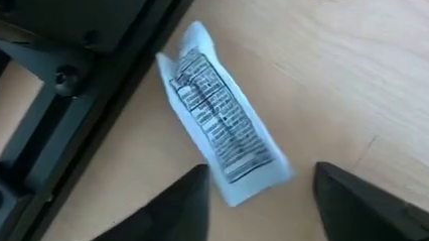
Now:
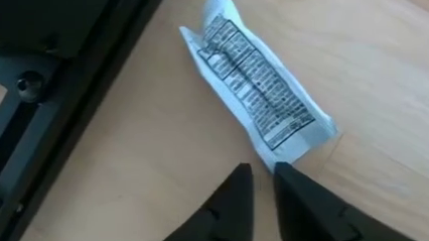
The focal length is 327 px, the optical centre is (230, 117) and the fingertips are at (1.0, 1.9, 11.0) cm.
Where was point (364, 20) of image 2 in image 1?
[401, 25]
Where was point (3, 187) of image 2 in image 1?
[36, 178]
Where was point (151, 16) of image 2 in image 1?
[183, 14]
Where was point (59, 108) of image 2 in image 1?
[94, 101]
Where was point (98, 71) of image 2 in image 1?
[130, 66]
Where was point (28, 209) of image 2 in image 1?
[57, 200]
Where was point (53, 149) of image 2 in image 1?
[84, 143]
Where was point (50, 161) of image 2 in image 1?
[81, 155]
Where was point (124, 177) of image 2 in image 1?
[149, 173]
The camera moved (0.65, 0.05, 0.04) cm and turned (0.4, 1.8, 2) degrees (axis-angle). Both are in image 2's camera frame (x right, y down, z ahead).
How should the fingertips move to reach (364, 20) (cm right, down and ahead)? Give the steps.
Match in image 1: (401, 25)
Lens distortion: small
Corrected for the turn = (401, 25) rotated by (-0.4, -1.8, -2) degrees = (385, 23)
Parallax in x = 385 − 364 = 21 px
Pixels from centre = 385 − 230 = 155 px
Depth = (focal length × move right − pixels from centre × move ahead) / parallax = (327 × 0.65 − 155 × 0.04) / 21 = (212.55 − 6.2) / 21 = 206.35 / 21 = 9.8 cm
Right of the camera = (x − centre x) × depth / focal length = (364 − 230) × 9.8 / 327 = 4.0 cm
Down from the camera = (y − centre y) × depth / focal length = (20 − 117) × 9.8 / 327 = -2.9 cm
Offset = (right, down, depth) − fingertips = (4.0, -2.9, 9.8) − (1.0, 1.9, 11.0) = (3.0, -4.8, -1.2) cm
Between the fingers? no
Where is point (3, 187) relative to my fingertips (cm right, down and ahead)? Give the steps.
Match in image 1: (36, 178)
Lens distortion: small
Corrected for the turn = (36, 178) rotated by (-0.4, -1.8, -2) degrees = (24, 189)
Parallax in x = 24 − 3 = 21 px
Pixels from centre = 24 − 230 = -206 px
Depth = (focal length × move right − pixels from centre × move ahead) / parallax = (327 × 0.65 − (-206) × 0.04) / 21 = (212.55 − (-8.24)) / 21 = 220.79 / 21 = 10.5 cm
Right of the camera = (x − centre x) × depth / focal length = (3 − 230) × 10.5 / 327 = -7.3 cm
Down from the camera = (y − centre y) × depth / focal length = (187 − 117) × 10.5 / 327 = 2.2 cm
Offset = (right, down, depth) − fingertips = (-7.3, 2.2, 10.5) − (1.0, 1.9, 11.0) = (-8.3, 0.3, -0.5) cm
Between the fingers? no
